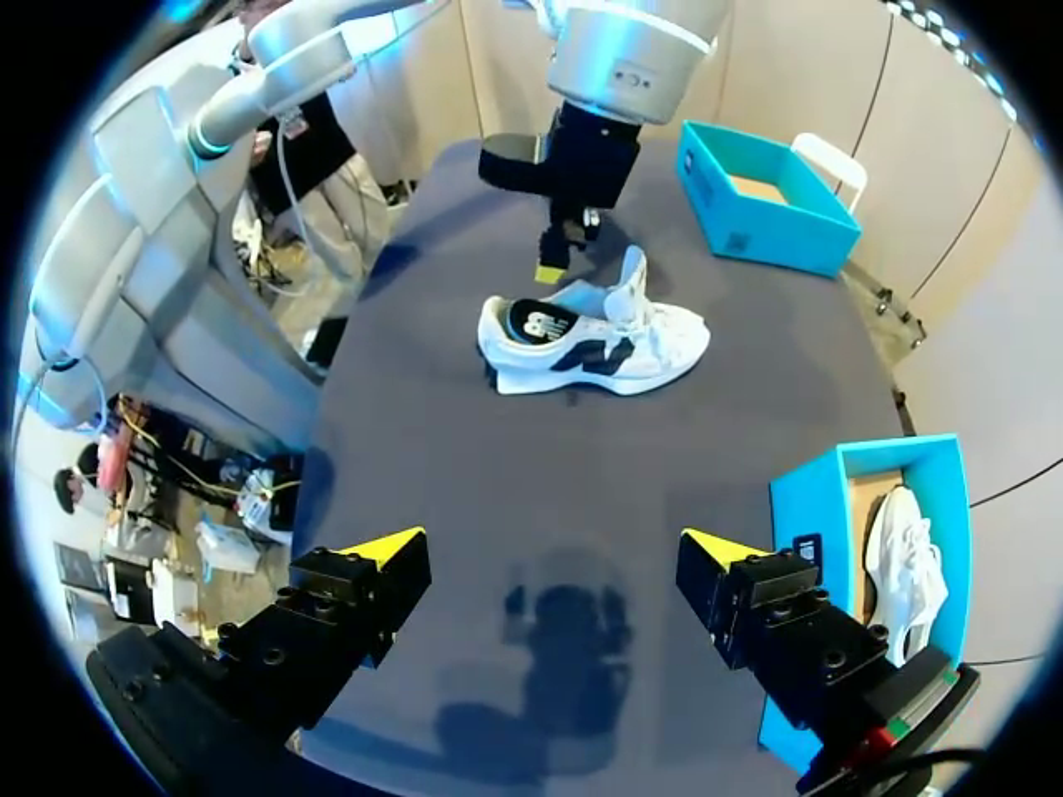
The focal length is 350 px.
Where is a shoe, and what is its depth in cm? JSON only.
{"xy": [625, 344], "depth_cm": 39.1}
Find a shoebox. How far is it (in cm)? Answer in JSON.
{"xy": [766, 208], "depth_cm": 42.6}
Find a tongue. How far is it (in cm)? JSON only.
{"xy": [625, 303], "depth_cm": 32.1}
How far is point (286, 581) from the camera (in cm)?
100.4
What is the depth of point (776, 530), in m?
0.346
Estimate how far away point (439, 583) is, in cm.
35.2
